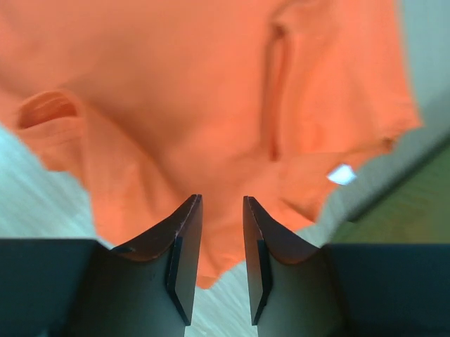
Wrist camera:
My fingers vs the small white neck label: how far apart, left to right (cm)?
Right by 13.2 centimeters

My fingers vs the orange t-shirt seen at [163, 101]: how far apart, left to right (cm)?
Left by 4.4 centimeters

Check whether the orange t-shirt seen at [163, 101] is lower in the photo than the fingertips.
No

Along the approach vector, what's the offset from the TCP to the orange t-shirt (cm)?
Approximately 8.8 centimeters

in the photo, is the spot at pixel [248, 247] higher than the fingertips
No

